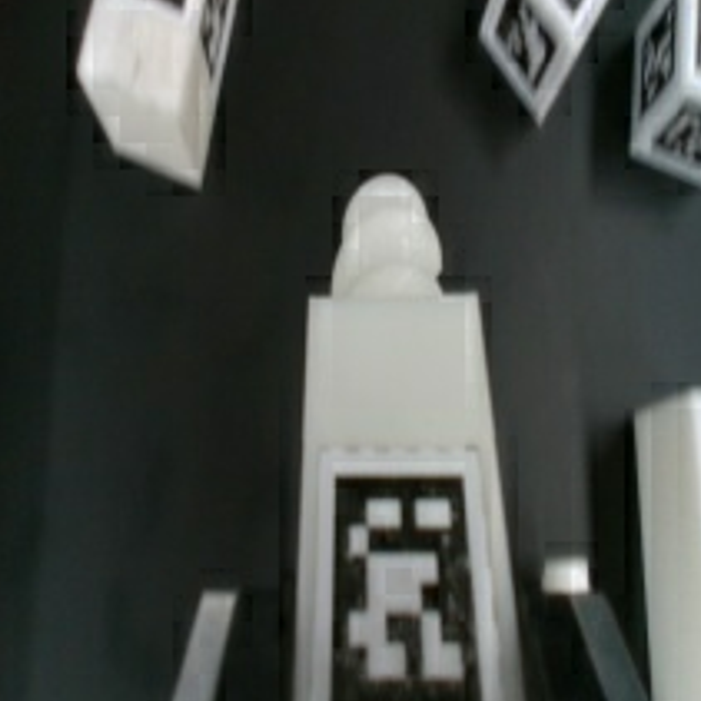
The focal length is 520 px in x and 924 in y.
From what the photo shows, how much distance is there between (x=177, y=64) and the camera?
0.514ft

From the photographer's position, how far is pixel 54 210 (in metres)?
0.177

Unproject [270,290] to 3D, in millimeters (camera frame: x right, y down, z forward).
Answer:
(-27, -11, 179)

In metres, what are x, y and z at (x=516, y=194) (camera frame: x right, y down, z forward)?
(0.061, -0.032, 0.190)

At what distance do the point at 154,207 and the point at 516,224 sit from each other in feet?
0.416

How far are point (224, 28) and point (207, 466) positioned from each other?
0.085 m

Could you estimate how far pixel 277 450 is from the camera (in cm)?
17.2

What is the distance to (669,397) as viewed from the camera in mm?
184

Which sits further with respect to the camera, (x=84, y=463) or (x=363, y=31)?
(x=363, y=31)

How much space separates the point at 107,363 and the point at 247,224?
0.051 meters

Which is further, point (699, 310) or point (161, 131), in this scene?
point (699, 310)

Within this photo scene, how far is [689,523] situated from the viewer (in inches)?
6.02

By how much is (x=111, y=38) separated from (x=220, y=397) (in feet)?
0.224

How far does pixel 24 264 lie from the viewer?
0.174 metres

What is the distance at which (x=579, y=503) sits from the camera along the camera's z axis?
17.7 centimetres

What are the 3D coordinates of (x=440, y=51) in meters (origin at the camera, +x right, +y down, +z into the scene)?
(0.034, -0.063, 0.196)

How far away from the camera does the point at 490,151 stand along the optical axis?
0.629ft

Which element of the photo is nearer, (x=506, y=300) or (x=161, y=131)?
(x=161, y=131)

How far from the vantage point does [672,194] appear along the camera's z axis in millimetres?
195

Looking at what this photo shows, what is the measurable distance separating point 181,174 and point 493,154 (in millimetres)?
111

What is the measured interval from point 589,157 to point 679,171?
3.4 centimetres
